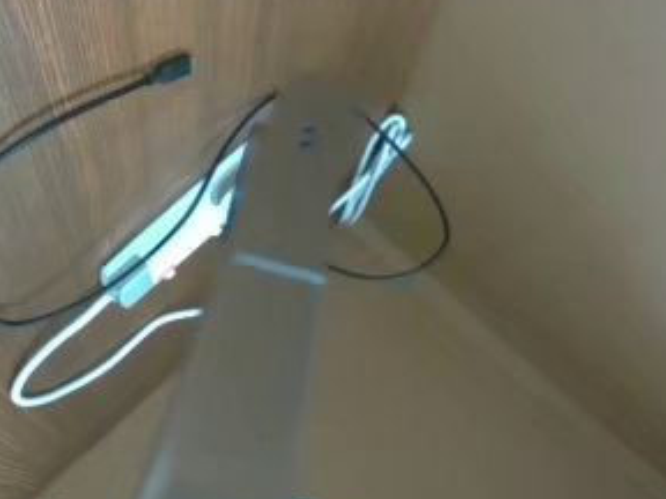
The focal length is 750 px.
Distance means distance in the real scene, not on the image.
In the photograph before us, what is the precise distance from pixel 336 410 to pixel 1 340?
0.537m

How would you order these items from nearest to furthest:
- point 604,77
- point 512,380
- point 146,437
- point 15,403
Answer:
point 15,403 < point 604,77 < point 146,437 < point 512,380

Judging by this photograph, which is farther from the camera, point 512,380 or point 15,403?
point 512,380

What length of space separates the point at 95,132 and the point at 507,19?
0.413 meters

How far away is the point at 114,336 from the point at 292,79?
281 mm

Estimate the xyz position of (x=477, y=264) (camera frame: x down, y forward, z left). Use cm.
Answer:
(1.9, 96.8, -17.0)

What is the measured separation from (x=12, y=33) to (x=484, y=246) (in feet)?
2.328

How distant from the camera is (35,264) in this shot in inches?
17.91

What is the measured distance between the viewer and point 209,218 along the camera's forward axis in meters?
0.580

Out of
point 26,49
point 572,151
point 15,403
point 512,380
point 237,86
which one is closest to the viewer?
point 26,49

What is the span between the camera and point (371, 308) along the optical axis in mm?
1011

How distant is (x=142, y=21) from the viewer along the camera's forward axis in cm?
37.3

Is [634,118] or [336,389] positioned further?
[336,389]

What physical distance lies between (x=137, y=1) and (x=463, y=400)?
2.437ft

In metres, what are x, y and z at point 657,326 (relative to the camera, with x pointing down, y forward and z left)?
(0.079, 0.821, -0.317)

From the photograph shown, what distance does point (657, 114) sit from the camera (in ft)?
2.122

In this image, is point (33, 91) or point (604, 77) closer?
point (33, 91)

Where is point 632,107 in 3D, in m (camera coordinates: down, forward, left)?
(-0.113, 0.661, -0.233)

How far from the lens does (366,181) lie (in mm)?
956

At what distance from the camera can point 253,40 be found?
1.590 ft

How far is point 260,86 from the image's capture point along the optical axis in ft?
1.783

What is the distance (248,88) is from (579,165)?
1.161 feet

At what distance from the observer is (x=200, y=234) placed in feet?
1.926
